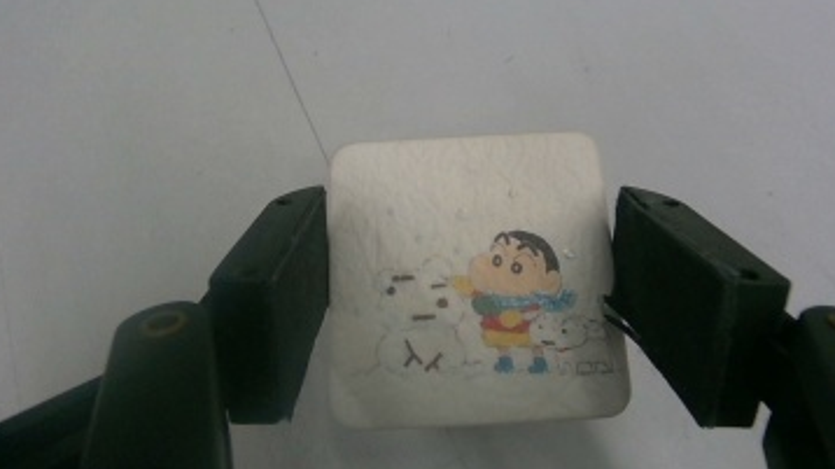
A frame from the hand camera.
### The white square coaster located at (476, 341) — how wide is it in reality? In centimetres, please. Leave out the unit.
4.8

